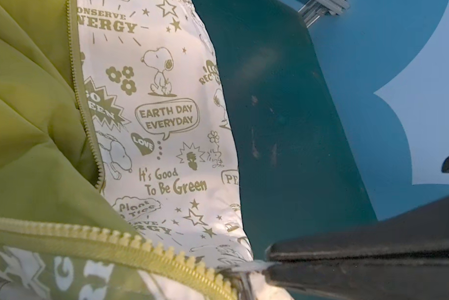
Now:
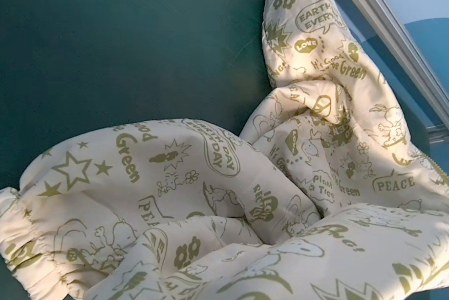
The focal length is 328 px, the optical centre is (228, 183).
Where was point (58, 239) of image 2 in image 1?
out of view
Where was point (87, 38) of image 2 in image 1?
out of view
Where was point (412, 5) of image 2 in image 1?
out of view
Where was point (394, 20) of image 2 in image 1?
out of view
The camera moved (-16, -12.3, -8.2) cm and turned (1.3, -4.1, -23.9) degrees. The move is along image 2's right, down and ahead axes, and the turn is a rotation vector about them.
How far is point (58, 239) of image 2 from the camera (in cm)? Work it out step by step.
In image 1: out of view, so can't triangulate
Depth ≈ 22.4 cm
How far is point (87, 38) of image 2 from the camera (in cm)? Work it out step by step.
In image 1: out of view, so can't triangulate
Depth ≈ 28.7 cm
